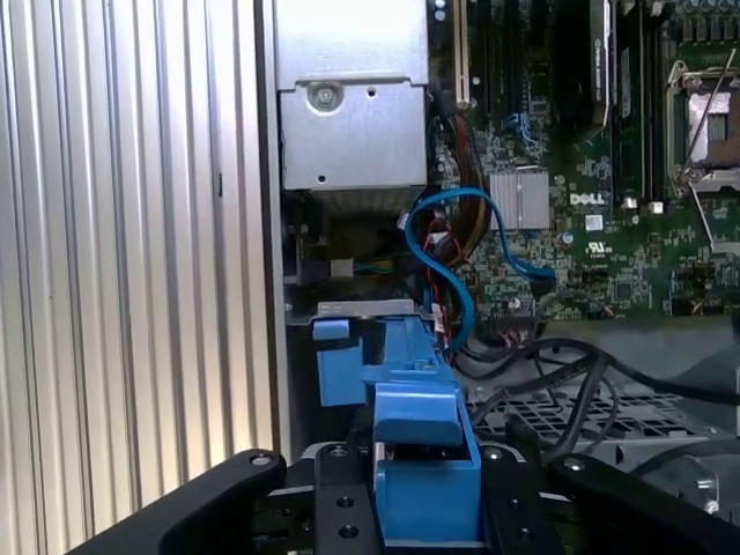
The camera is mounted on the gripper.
### Give the depth of the carrier located at (419, 445) relative to the camera. Report lengths in centimetres.
About 11.2cm.

### Estimate the distance that separates the point at (408, 437) and the carrier located at (419, 445). Report lengths in centimetres.
About 0.4cm.

### What's the depth to the point at (416, 82) (centimetres)?
About 19.7cm.

### Find the distance between the point at (422, 490) and the camera. Report lengths in centimetres.
About 10.4cm.

### how far away is the point at (408, 437) from the camera in this shot
Report lengths in centimetres.
About 10.9cm.

